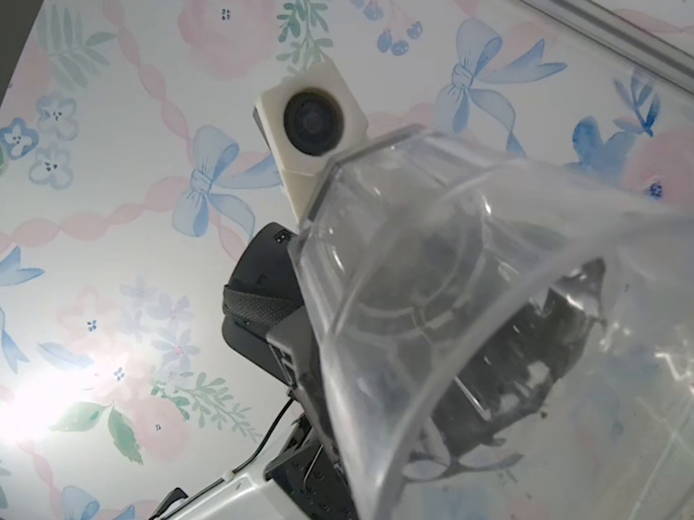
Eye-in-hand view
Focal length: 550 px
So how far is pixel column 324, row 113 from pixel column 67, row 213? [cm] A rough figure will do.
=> approximately 72 cm
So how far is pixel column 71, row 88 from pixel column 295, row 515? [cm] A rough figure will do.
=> approximately 69 cm
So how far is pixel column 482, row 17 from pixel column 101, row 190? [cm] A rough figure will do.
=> approximately 56 cm
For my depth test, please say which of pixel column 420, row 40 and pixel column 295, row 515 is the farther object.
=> pixel column 420, row 40
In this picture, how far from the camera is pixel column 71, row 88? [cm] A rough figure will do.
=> approximately 82 cm
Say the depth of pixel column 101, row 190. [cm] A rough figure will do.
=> approximately 81 cm
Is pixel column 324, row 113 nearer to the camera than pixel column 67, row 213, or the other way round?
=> pixel column 324, row 113
